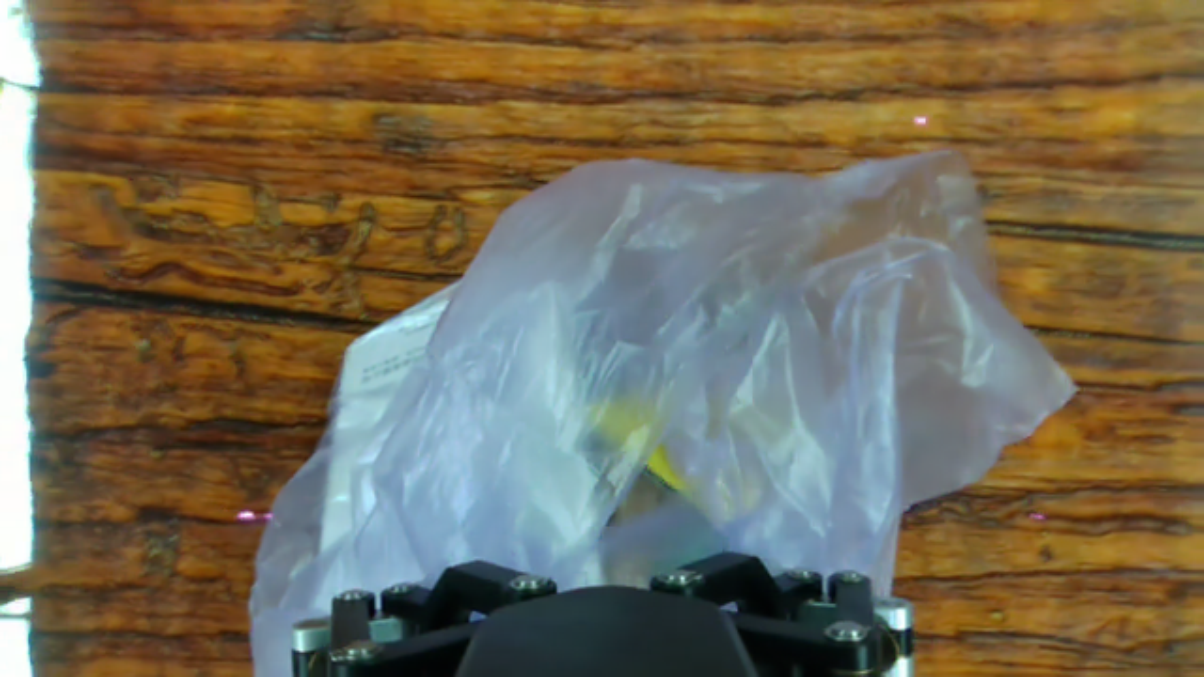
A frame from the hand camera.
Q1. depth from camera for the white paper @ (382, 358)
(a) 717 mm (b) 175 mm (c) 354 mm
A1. (c)

